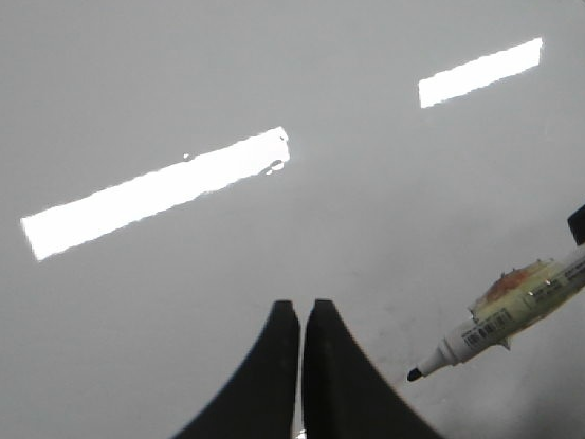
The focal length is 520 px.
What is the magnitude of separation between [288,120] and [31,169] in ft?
0.55

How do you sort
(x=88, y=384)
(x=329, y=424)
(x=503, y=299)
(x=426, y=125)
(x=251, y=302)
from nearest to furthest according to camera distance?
(x=329, y=424) → (x=503, y=299) → (x=88, y=384) → (x=251, y=302) → (x=426, y=125)

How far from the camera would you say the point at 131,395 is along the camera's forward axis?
0.26 meters

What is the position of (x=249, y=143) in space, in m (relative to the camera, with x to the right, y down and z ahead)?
(-0.029, -0.051, 0.350)

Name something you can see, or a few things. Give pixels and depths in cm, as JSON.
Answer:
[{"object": "board", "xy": [176, 84], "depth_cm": 35.3}]

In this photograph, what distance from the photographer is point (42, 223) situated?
0.28m

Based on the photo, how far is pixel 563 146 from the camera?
0.46 meters

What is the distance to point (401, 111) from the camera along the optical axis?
41.4 centimetres

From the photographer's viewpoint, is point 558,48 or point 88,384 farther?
point 558,48

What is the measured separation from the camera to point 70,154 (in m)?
0.30

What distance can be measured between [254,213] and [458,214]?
0.16 metres

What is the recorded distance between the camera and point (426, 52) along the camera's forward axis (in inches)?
18.14

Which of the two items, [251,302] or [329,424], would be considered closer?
[329,424]

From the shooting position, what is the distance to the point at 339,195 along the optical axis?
354 mm

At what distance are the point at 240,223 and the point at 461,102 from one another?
0.24 m

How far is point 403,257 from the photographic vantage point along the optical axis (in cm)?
34.7

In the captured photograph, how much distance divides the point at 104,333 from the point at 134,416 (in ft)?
0.14

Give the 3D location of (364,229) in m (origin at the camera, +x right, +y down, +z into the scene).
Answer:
(0.048, 0.006, 0.348)
